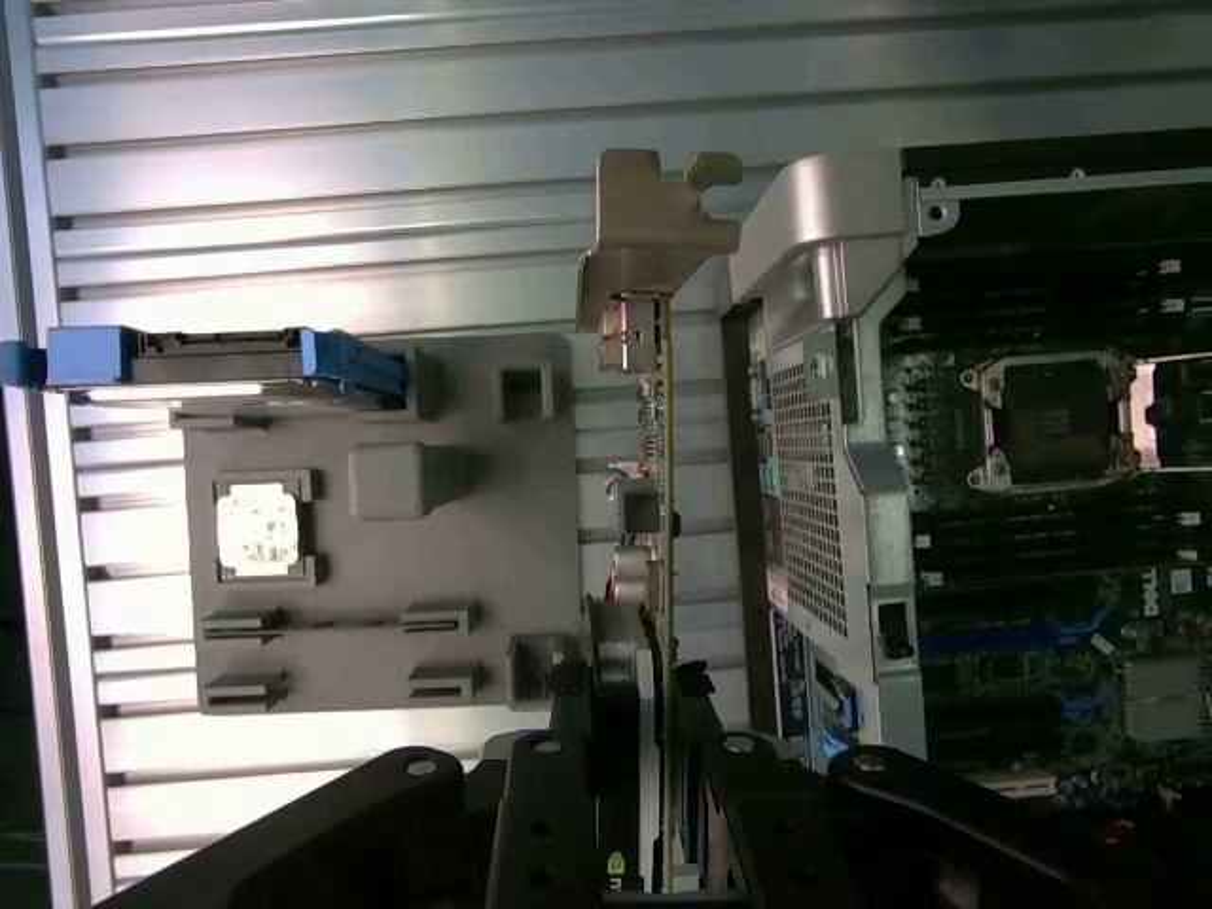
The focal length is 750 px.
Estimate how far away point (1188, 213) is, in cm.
32.3
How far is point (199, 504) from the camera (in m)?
0.414
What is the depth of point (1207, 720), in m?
0.414
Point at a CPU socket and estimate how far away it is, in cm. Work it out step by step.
Position in the image: (1057, 421)
Opposite edges: (983, 427), (1130, 417)
Apparent size = √((1130 − 983)² + (427 − 417)²) = 147 px
True size ≈ 8.2 cm
Depth = focal length × true size ÷ apparent size = 750 × 8.2 ÷ 147 = 41.8 cm
